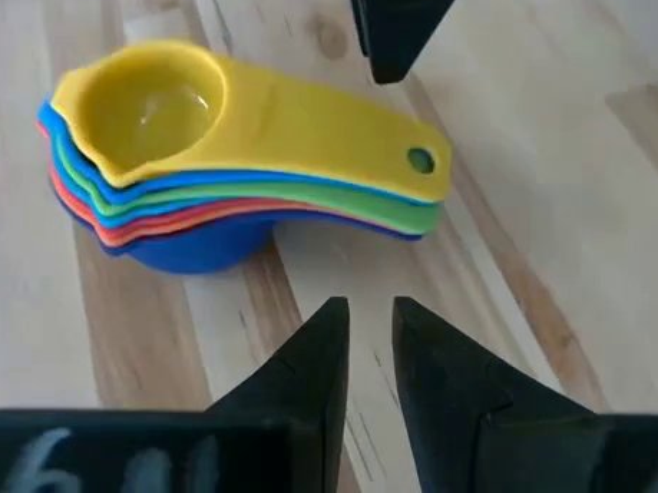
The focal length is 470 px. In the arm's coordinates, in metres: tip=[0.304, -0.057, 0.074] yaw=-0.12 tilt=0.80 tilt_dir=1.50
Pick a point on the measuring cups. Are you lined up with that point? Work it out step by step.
Measuring cups: pixel (158, 121)
Where the gripper would land, going straight down: (371, 379)
Offset right in the image ≈ -0.072 m
Offset up in the image ≈ 0.079 m
Image right, in the arm's axes = (cos(yaw), sin(yaw)) = (cos(-0.12), sin(-0.12)) = (0.993, -0.120)
Image up, in the arm's axes = (-sin(yaw), cos(yaw)) = (0.120, 0.993)
Move = offset right × image right + offset up × image up = -0.072 × (0.993, -0.120) + 0.079 × (0.120, 0.993) = (-0.062, 0.087) m
Target = tip + move = (0.304, -0.057) + (-0.062, 0.087) = (0.242, 0.030) m
Length of the move = √((-0.062)² + 0.087²) = 0.107 m
Lined up (within 0.02 m)? 0.107 ≥ 0.02, so no
